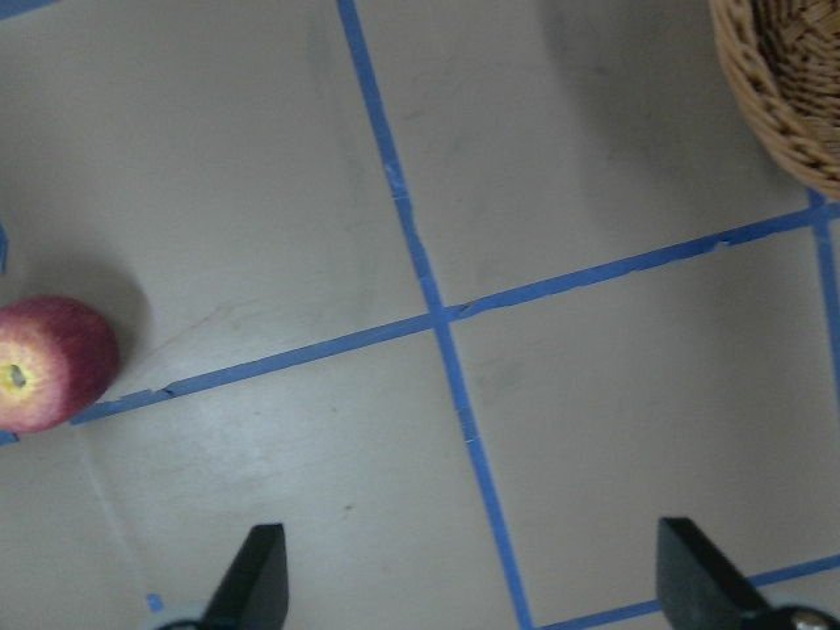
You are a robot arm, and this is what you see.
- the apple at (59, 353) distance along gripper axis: 0.174 metres
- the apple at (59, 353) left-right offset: left 0.210 metres
